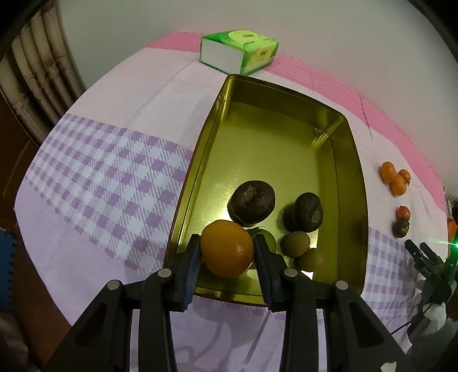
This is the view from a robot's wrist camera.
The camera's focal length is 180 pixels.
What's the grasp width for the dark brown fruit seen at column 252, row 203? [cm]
roughly 4.1 centimetres
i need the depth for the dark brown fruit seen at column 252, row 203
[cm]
roughly 14.8 centimetres
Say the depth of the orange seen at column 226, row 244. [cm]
roughly 10.7 centimetres
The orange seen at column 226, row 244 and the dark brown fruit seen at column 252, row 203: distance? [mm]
roughly 52 millimetres
